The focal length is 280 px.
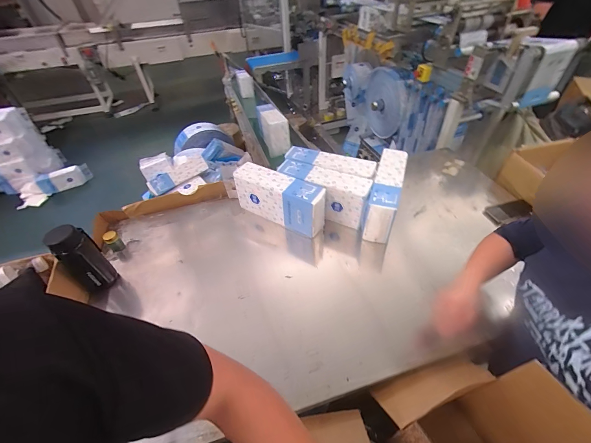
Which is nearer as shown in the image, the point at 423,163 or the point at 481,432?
the point at 481,432

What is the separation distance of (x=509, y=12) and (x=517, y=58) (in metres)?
0.424

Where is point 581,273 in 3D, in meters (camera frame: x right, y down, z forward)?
(0.492, 0.090, 0.488)

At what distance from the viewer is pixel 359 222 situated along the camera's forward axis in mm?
954

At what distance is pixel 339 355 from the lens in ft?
2.288

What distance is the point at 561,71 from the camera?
1121 millimetres

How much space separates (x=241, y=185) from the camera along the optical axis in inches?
38.51

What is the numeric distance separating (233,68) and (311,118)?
2.720ft

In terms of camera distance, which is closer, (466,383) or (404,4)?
(466,383)

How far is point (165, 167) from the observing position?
153.4 cm

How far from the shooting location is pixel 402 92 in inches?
71.19

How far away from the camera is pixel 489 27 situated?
4.544 feet

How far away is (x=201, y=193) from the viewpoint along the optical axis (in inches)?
43.33

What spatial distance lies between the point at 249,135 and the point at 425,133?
1.066 metres

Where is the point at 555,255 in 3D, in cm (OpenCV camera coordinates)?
(50.5, 6.5, 55.0)

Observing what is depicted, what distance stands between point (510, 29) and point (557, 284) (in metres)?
1.447

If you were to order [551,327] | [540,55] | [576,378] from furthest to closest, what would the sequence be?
1. [540,55]
2. [551,327]
3. [576,378]

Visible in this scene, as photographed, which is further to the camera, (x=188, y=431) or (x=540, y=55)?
(x=540, y=55)

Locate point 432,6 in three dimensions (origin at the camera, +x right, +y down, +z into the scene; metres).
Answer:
(0.899, -1.412, 1.861)

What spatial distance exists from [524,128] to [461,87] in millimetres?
418

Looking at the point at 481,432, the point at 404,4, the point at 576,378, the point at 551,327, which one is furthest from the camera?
the point at 404,4

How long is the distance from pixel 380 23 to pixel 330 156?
153.6 centimetres

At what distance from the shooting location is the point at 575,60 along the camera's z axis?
43.94 inches
